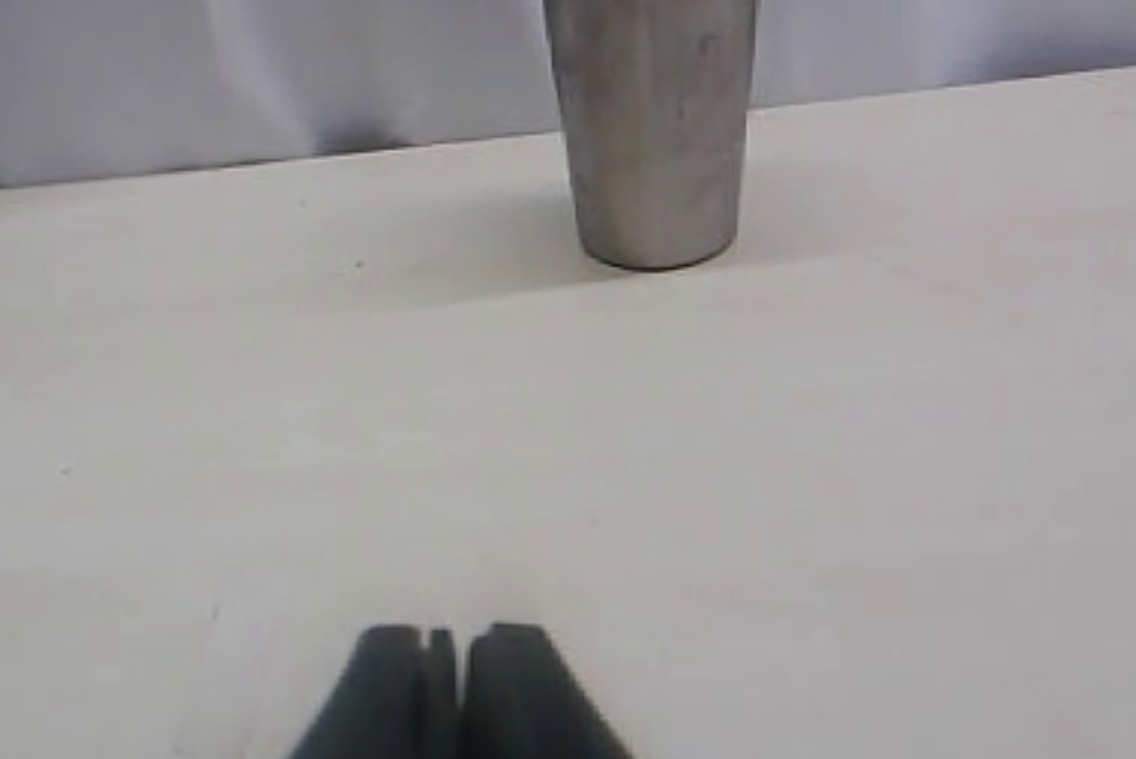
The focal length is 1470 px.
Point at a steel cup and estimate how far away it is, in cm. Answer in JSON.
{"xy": [651, 40], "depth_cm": 49.7}
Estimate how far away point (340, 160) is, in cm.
67.7
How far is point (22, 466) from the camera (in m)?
0.490
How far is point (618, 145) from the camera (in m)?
0.528
